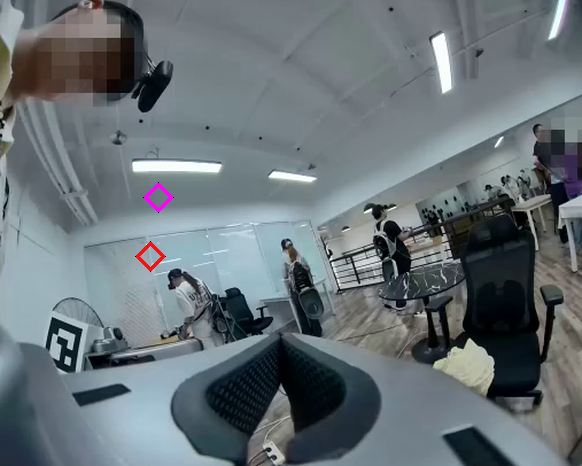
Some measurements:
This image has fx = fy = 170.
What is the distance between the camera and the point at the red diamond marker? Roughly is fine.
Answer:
about 280 centimeters
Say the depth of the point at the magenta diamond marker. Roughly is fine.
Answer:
about 334 centimeters
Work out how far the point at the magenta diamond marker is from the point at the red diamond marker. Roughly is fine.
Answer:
about 145 centimeters
